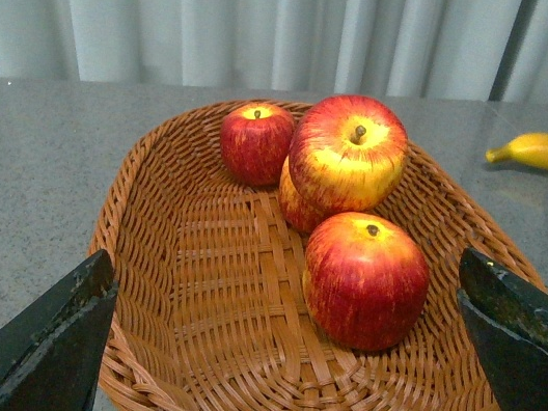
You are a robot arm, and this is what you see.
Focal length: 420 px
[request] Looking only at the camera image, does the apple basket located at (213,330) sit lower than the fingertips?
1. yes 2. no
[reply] 1
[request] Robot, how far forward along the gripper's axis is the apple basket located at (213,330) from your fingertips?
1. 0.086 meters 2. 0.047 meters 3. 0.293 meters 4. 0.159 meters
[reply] 1
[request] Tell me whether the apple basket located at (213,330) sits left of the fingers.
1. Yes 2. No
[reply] 1
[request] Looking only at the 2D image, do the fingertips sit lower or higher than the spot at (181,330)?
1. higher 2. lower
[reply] 1
